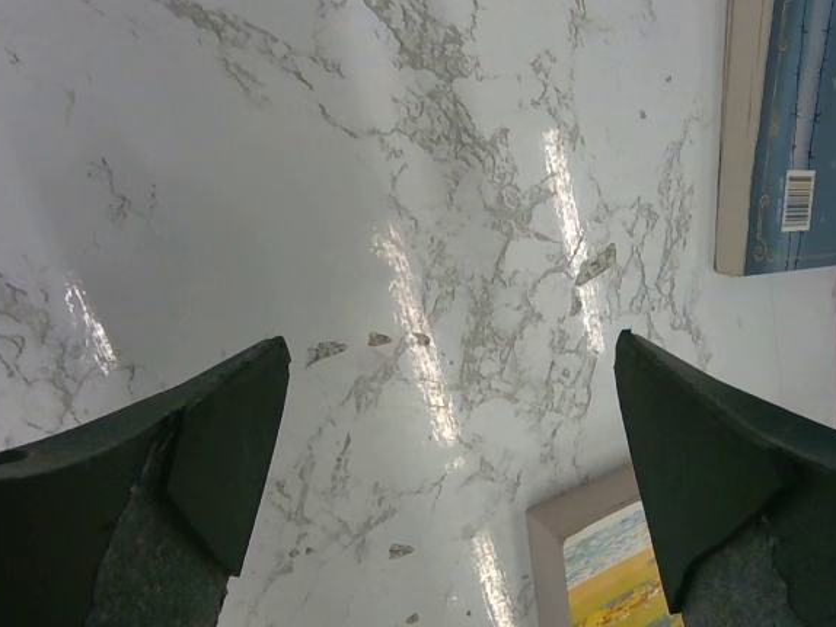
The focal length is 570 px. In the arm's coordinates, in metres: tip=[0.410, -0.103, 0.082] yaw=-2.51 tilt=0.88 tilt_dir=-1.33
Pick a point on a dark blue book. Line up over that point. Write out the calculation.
Dark blue book: at (817, 106)
Spot straight below the gripper: (371, 314)
Error right in the picture ≈ 0.225 m
Error up in the picture ≈ 0.092 m
Picture right, in the arm's axes = (cos(yaw), sin(yaw)) = (cos(-2.51), sin(-2.51)) = (-0.807, -0.590)
Picture up, in the arm's axes = (-sin(yaw), cos(yaw)) = (0.590, -0.807)
Move = error right * picture right + error up * picture up = 0.225 * (-0.807, -0.590) + 0.092 * (0.590, -0.807) = (-0.127, -0.207) m
New position = tip + move = (0.410, -0.103) + (-0.127, -0.207) = (0.283, -0.310) m
Distance to move = sqrt((-0.127)^2 + (-0.207)^2) = 0.243 m
Already lined up (within 0.02 m)? 0.243 >= 0.02, so no
